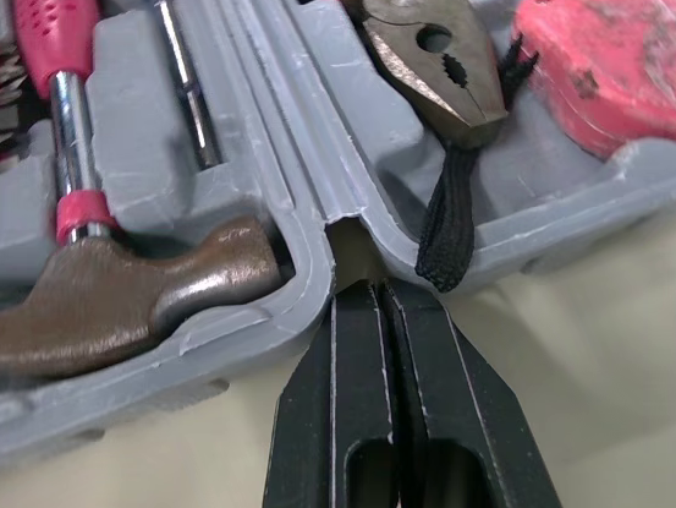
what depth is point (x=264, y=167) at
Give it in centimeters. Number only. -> 10
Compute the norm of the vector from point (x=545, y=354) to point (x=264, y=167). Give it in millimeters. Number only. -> 72
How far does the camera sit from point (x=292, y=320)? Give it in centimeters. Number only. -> 8
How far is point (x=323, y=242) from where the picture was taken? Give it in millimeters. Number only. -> 89
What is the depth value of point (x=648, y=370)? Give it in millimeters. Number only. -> 103
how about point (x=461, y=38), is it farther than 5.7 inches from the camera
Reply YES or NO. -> NO
